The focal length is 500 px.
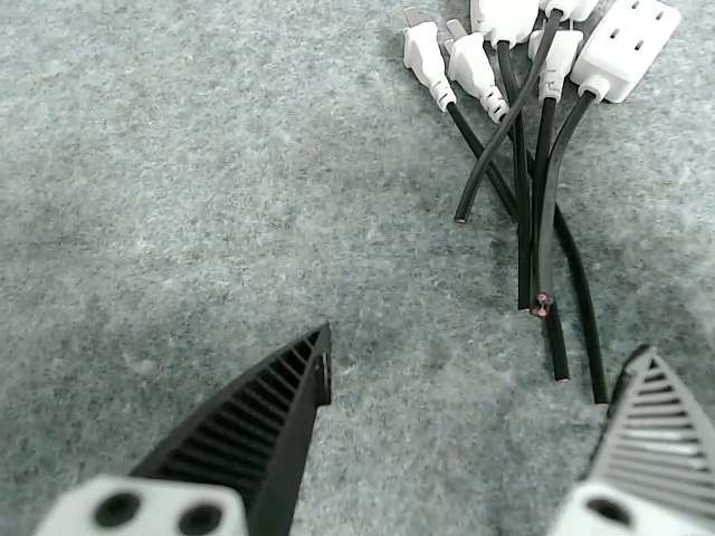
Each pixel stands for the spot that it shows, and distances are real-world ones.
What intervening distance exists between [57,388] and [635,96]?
10.68 inches

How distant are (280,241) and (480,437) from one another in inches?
4.22

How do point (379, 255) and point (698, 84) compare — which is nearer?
point (379, 255)

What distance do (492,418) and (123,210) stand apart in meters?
0.17

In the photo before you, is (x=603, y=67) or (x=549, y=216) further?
(x=603, y=67)

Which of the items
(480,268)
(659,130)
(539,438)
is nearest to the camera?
(539,438)

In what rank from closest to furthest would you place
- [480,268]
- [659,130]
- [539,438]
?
[539,438] < [480,268] < [659,130]

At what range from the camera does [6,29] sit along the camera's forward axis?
0.841 feet

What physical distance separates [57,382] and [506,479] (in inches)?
6.50

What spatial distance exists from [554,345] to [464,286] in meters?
0.04

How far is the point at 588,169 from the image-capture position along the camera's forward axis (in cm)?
21.9

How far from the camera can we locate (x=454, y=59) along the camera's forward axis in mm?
227

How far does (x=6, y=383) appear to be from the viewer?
18.7 cm

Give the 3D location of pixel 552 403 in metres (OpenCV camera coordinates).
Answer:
(0.070, 0.048, 0.183)

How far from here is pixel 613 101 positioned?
8.95 inches

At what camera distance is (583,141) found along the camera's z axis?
224 millimetres

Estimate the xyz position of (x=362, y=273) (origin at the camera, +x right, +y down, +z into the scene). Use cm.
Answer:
(0.2, 0.1, 20.1)

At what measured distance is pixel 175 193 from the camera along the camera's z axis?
0.22 meters

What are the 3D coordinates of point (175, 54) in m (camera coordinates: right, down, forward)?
(-0.089, -0.105, 0.247)

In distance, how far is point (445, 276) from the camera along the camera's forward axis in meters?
0.20

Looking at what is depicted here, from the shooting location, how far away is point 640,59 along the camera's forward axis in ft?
0.71

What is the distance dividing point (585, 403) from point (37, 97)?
272 mm

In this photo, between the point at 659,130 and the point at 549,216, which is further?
the point at 659,130
